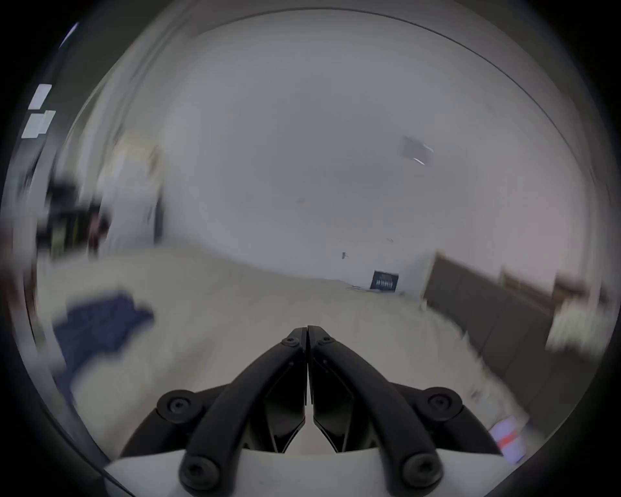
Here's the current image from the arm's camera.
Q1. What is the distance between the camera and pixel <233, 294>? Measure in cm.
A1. I'd estimate 80.4 cm.

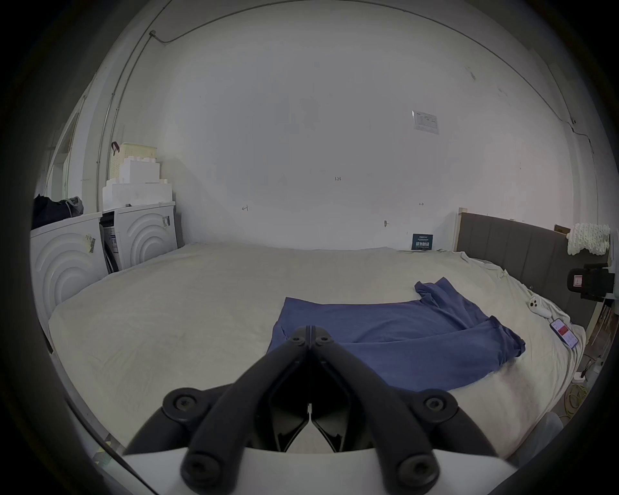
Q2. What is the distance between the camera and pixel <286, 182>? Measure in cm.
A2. I'd estimate 116.1 cm.

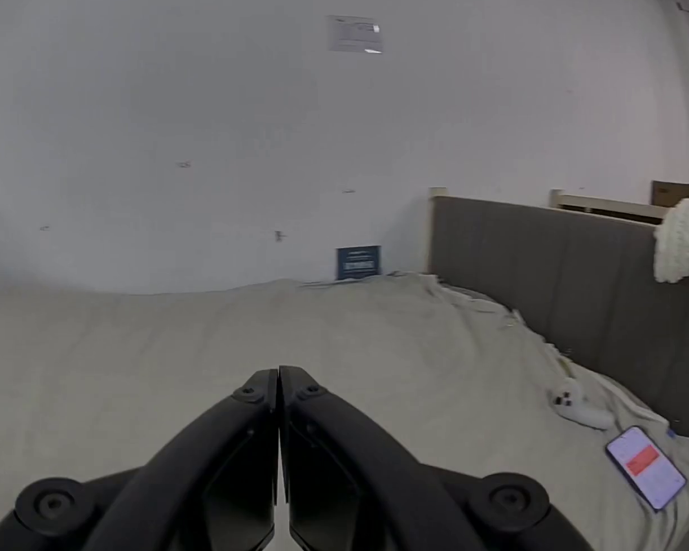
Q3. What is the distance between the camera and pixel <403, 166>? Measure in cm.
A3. I'd estimate 121.4 cm.

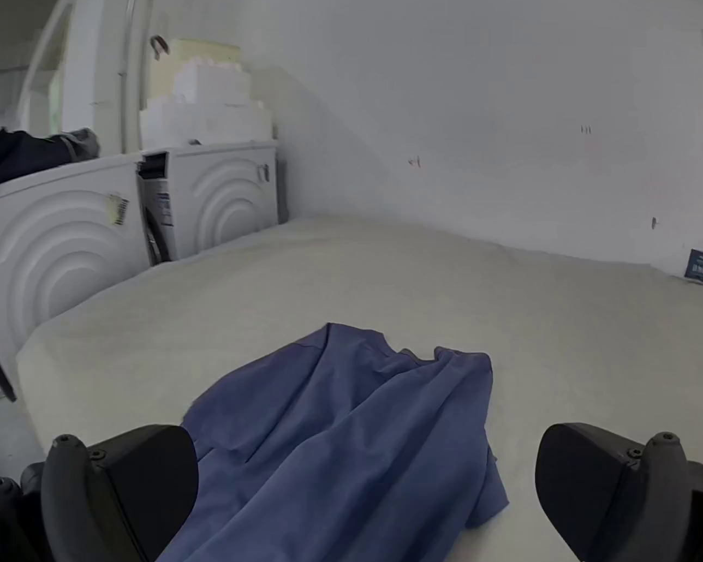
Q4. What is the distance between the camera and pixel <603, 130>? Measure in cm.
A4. I'd estimate 75.5 cm.

